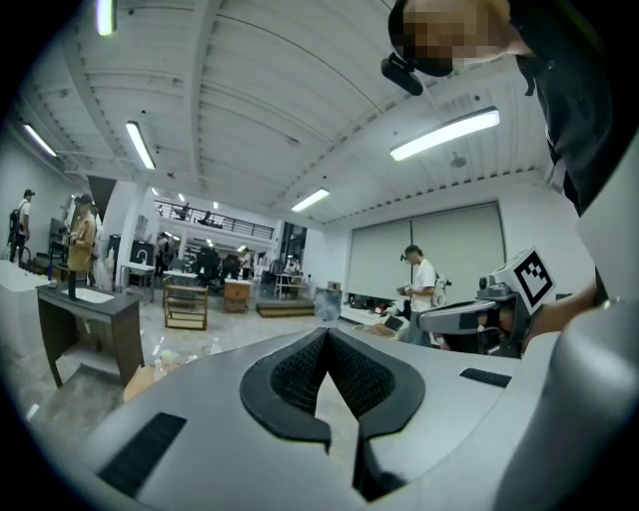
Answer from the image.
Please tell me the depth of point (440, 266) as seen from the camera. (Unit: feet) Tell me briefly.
About 8.1 feet.
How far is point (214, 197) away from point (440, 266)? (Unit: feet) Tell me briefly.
It comes to 17.2 feet.
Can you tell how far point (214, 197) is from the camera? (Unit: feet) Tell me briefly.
About 10.3 feet.
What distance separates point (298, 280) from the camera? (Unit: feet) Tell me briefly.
That's 16.8 feet.
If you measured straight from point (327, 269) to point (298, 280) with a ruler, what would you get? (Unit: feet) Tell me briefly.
3.9 feet or so.
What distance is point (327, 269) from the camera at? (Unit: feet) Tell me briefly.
Estimated at 15.4 feet.
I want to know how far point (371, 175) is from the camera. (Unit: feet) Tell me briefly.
It's 7.7 feet away.
